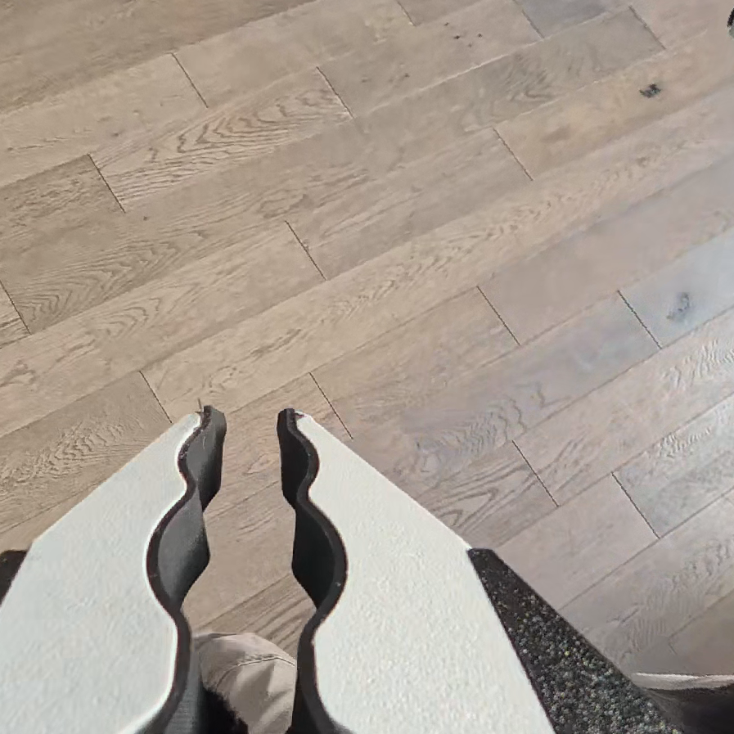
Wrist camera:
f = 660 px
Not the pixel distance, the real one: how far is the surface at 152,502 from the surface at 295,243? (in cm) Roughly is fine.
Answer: 144
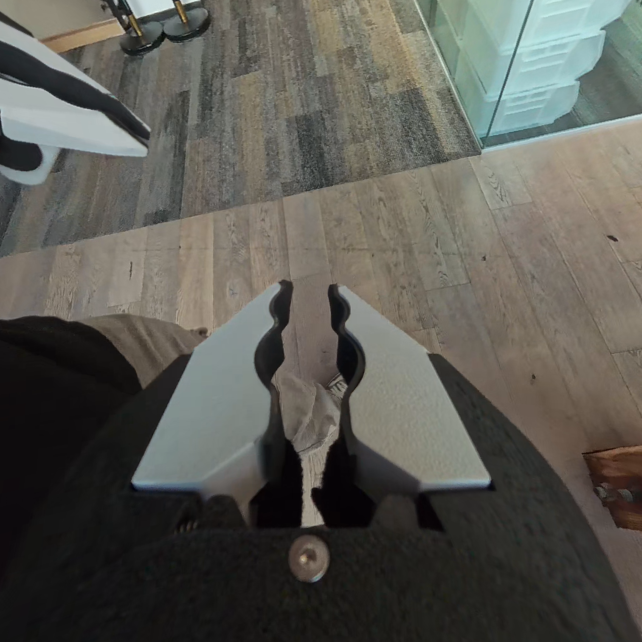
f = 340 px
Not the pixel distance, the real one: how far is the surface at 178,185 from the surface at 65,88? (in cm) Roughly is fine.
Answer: 174
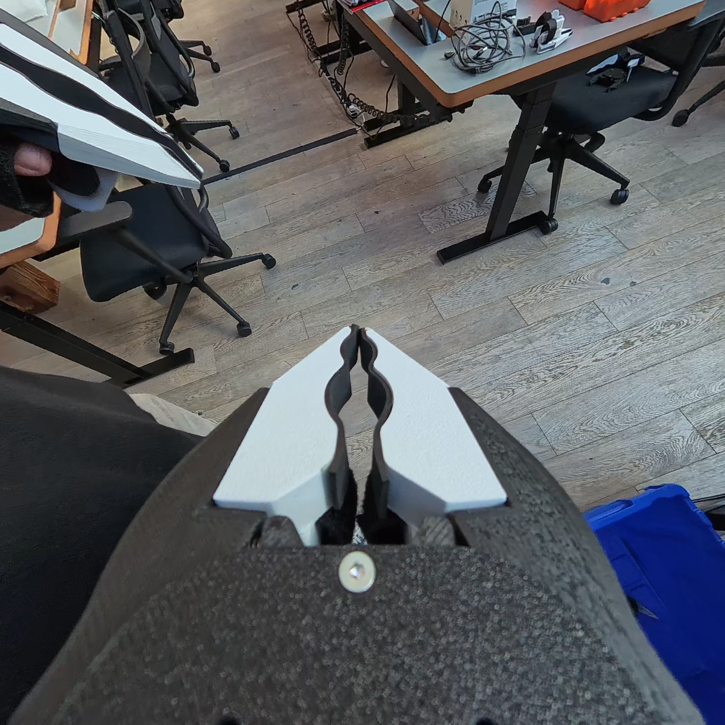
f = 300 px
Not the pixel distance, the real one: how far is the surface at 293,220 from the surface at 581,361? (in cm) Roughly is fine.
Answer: 160
